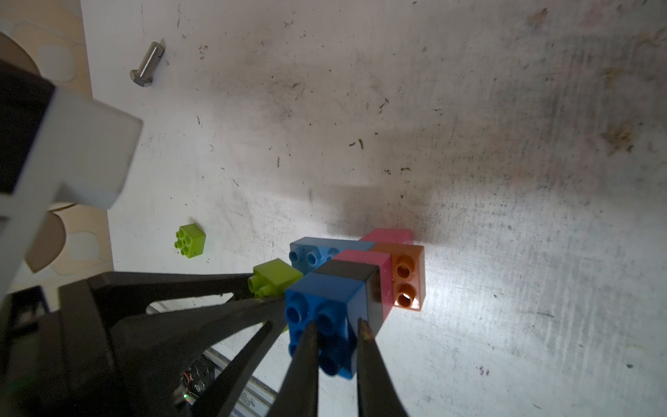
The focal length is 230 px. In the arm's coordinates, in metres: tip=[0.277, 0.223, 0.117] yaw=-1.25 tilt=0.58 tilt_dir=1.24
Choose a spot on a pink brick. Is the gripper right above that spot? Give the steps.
Pink brick: at (380, 235)
Where the gripper would land: (340, 336)
Gap right in the image ~ -0.016 m (measured parallel to the ground, though from here the point appears right of the landing spot)
Gap up in the image ~ 0.017 m
Image right, in the arm's axes = (cos(yaw), sin(yaw)) = (cos(-1.25), sin(-1.25)) = (0.315, -0.949)
Image up, in the arm's axes = (-sin(yaw), cos(yaw)) = (0.949, 0.315)
Move = gap right * image right + gap up * image up = -0.016 * (0.315, -0.949) + 0.017 * (0.949, 0.315) = (0.011, 0.021) m
Goal = tip + move = (0.277, 0.223) + (0.011, 0.021) = (0.288, 0.244) m
Length of the move = sqrt(0.011**2 + 0.021**2) = 0.024 m
Lined up (within 0.02 m)? 0.024 >= 0.02, so no
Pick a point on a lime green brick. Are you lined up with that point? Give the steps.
Lime green brick: at (191, 238)
Where the gripper would land: (340, 336)
Gap right in the image ~ -0.278 m
Gap up in the image ~ -0.021 m (measured parallel to the ground, though from here the point appears above the landing spot)
Image right, in the arm's axes = (cos(yaw), sin(yaw)) = (cos(-1.25), sin(-1.25)) = (0.315, -0.949)
Image up, in the arm's axes = (-sin(yaw), cos(yaw)) = (0.949, 0.315)
Move = gap right * image right + gap up * image up = -0.278 * (0.315, -0.949) + (-0.021) * (0.949, 0.315) = (-0.107, 0.257) m
Goal = tip + move = (0.277, 0.223) + (-0.107, 0.257) = (0.170, 0.480) m
Length of the move = sqrt((-0.107)**2 + 0.257**2) = 0.278 m
Lined up (within 0.02 m)? 0.278 >= 0.02, so no
